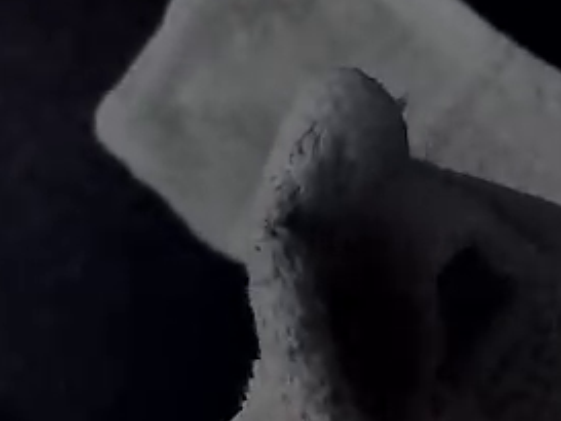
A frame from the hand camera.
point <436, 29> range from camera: 26 centimetres
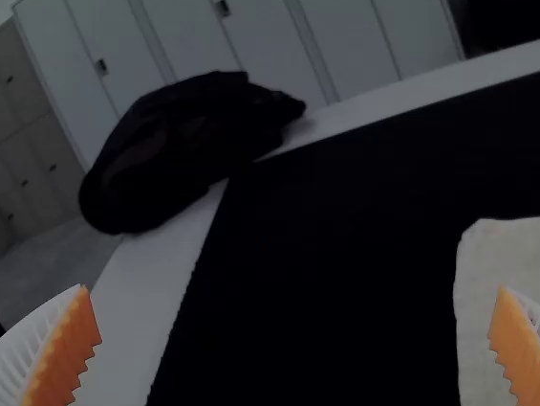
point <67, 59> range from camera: 330 centimetres
